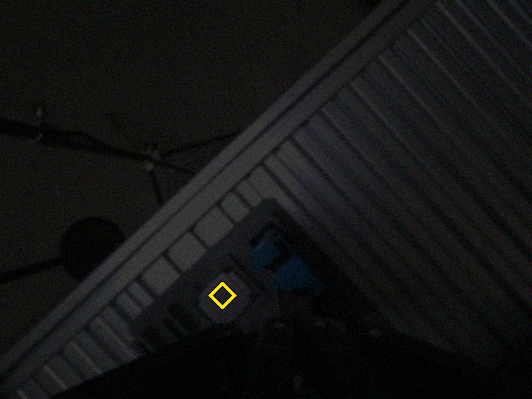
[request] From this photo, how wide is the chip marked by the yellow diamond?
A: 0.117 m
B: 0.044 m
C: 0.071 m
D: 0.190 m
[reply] B: 0.044 m
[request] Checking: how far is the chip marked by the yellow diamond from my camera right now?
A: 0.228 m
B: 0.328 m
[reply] B: 0.328 m
